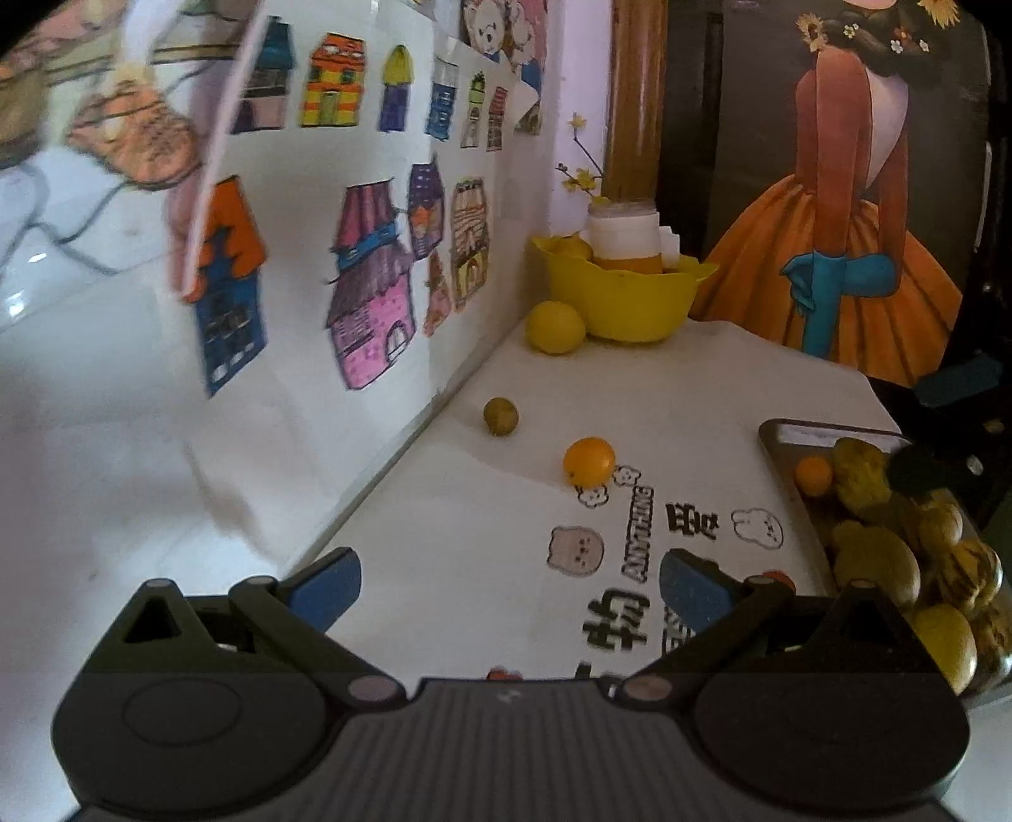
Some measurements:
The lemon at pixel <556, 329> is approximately 6.2 centimetres in width.
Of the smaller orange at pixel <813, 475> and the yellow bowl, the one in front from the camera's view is the smaller orange.
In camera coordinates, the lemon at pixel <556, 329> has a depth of 46.8 centimetres.
